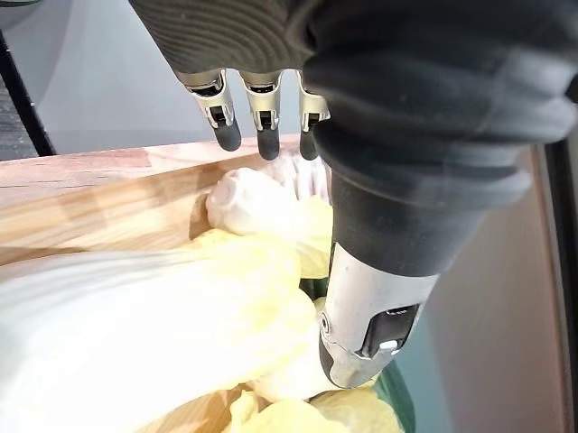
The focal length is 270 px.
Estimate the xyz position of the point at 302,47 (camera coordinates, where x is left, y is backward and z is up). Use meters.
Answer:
(-0.001, -0.066, 0.043)

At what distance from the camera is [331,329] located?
0.357ft

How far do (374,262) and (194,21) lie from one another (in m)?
0.082

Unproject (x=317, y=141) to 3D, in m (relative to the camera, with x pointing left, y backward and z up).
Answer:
(-0.005, -0.069, 0.021)

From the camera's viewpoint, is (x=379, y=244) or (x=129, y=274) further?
(x=129, y=274)

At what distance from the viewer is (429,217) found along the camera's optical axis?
0.067m

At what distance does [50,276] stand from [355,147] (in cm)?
16.4

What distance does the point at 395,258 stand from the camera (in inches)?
3.01

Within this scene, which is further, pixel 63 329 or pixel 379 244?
pixel 63 329

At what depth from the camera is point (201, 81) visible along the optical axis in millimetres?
118

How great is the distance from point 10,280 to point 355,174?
171 mm

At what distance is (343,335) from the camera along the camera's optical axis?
0.345ft

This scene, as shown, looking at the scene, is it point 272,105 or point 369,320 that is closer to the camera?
point 369,320

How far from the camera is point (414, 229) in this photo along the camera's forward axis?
69mm

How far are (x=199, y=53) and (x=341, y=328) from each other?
0.108 meters

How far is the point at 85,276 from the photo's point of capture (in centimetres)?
14.5

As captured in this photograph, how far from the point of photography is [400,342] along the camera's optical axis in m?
0.102
